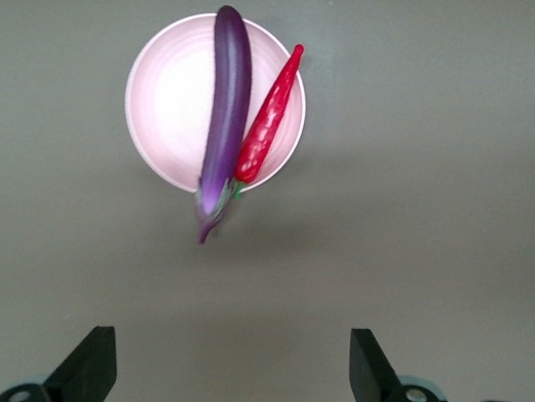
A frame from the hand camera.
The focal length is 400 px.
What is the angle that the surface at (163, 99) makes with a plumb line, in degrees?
82

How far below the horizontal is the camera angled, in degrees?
77

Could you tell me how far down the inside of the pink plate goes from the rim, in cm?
2.4

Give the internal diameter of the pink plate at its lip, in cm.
18.7

